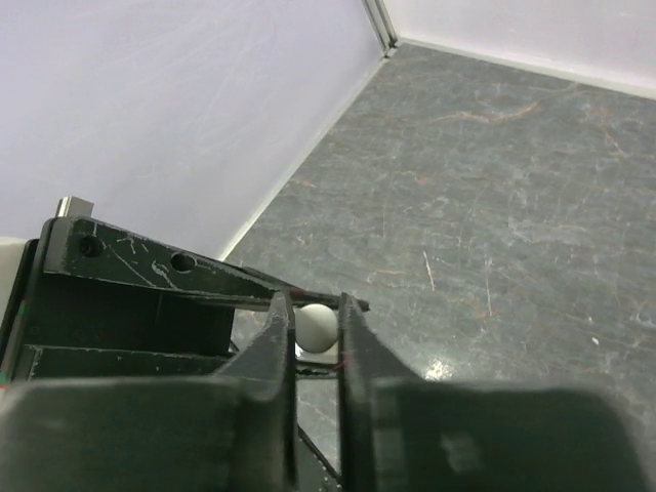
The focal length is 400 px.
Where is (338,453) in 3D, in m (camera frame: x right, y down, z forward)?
(0.002, 0.031, 0.059)

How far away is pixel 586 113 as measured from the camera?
61.3 cm

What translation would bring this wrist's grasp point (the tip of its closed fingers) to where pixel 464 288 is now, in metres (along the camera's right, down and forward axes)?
(0.205, 0.040, 0.438)

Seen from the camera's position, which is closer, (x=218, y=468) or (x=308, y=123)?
(x=218, y=468)

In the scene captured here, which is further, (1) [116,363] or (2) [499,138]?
(2) [499,138]

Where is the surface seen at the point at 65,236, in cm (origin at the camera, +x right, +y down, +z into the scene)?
(-9.0, -0.4, 13.8)

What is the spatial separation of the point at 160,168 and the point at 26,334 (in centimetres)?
65.7

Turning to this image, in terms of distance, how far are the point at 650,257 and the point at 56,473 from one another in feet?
2.075

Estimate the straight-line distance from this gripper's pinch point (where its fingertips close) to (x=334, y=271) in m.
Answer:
0.555

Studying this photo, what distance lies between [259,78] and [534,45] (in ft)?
1.619

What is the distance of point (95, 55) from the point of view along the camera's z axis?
1.923ft

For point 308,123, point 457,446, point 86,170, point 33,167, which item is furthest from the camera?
point 308,123

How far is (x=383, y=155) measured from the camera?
0.762 meters

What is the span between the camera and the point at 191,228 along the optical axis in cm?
83.8

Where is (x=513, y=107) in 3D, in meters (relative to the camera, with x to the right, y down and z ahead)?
(0.318, -0.238, 0.677)

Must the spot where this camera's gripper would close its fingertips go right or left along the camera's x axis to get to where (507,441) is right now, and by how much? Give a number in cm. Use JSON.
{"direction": "right", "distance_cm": 1.7}

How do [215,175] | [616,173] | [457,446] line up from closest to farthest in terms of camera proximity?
[457,446]
[616,173]
[215,175]

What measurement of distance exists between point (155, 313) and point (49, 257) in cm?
4.3

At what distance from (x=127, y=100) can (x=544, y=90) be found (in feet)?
2.253

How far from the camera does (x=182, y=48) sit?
66.0cm

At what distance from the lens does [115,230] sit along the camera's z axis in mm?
147

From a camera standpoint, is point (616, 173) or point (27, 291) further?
point (616, 173)

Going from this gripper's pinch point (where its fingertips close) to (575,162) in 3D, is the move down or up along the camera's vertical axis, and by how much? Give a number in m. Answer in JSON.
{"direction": "up", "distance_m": 0.146}

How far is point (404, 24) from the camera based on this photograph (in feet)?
2.813

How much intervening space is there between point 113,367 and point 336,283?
1.834 ft

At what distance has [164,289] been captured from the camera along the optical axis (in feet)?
0.523

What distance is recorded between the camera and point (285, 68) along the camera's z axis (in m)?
0.801
